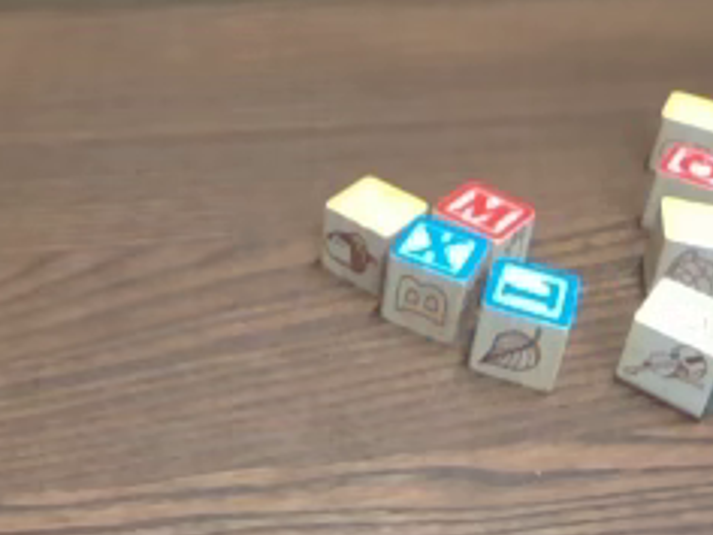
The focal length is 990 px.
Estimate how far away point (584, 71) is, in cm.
56.4
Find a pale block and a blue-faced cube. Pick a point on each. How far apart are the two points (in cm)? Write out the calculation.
Pale block: at (687, 330), depth ≈ 32.7 cm
Blue-faced cube: at (530, 297), depth ≈ 33.7 cm
Difference across the image ≈ 5.1 cm
Depth difference = 33.7 − 32.7 = 1.0 cm
Straight-line distance = √(difference across the image² + depth difference²) = √(5.1² + 1.0²) = 5.2 cm
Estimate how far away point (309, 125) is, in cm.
49.8
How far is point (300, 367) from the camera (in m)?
0.347
